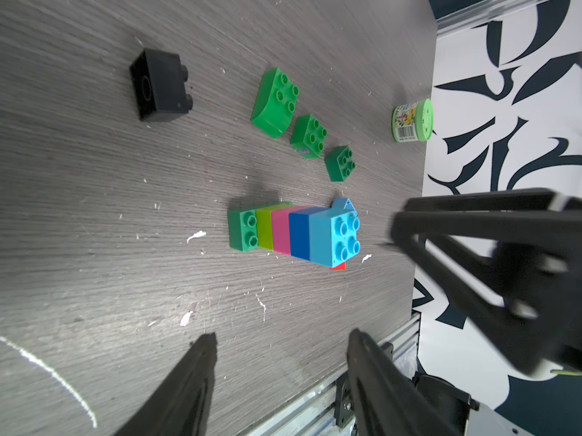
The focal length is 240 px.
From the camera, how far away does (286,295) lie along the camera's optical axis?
27.5cm

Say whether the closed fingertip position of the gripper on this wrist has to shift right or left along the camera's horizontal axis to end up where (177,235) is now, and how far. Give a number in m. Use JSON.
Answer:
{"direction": "left", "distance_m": 0.080}

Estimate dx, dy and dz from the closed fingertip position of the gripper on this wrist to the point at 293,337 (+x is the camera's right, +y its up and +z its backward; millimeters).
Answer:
(6, -83, -193)

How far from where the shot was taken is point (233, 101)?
20.3cm

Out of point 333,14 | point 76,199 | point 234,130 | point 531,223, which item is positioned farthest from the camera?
point 333,14

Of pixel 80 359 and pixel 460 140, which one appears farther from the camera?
pixel 460 140

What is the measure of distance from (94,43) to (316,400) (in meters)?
0.409

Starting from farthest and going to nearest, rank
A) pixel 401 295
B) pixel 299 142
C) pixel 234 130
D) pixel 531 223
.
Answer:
pixel 401 295 → pixel 299 142 → pixel 234 130 → pixel 531 223

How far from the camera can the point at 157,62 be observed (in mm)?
129

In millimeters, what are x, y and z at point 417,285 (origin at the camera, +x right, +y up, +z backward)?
(345, -173, -695)

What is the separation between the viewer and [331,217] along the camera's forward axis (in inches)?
6.24

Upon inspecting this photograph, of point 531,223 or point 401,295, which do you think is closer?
point 531,223

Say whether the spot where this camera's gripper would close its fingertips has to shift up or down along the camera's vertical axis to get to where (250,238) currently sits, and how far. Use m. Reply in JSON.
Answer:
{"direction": "up", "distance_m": 0.032}

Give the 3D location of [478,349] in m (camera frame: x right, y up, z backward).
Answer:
(0.443, -0.292, -0.611)

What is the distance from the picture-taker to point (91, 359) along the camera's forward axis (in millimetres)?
145

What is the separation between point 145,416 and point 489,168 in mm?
773

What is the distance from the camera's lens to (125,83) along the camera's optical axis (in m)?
0.145

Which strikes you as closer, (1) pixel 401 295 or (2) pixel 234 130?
(2) pixel 234 130

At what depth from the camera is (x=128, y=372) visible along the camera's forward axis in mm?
161

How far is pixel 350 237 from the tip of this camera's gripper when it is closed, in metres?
0.096

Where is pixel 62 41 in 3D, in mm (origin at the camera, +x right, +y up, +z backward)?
(-123, 88, -122)

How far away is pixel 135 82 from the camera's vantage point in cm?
14.5

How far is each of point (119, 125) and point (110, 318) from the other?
11.4 centimetres

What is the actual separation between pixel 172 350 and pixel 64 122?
15.7 centimetres

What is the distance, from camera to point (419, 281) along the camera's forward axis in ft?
2.272

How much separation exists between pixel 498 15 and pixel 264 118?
76.7 centimetres

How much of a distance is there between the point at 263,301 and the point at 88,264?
0.153 m
